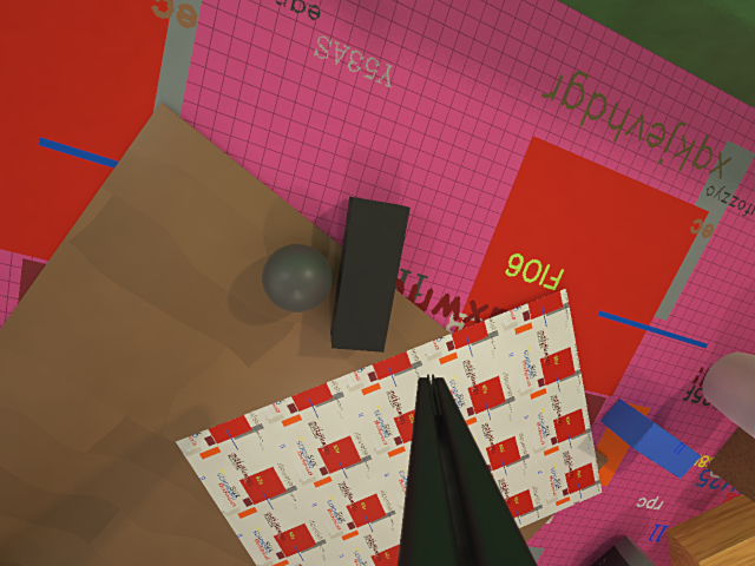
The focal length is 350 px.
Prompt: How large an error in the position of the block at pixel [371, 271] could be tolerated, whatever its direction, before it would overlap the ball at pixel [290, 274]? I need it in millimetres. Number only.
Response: 5

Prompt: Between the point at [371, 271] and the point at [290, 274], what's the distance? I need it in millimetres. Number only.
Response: 46

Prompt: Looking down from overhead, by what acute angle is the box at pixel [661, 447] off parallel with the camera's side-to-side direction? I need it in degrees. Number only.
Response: 35

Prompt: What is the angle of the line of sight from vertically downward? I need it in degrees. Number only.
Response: 18

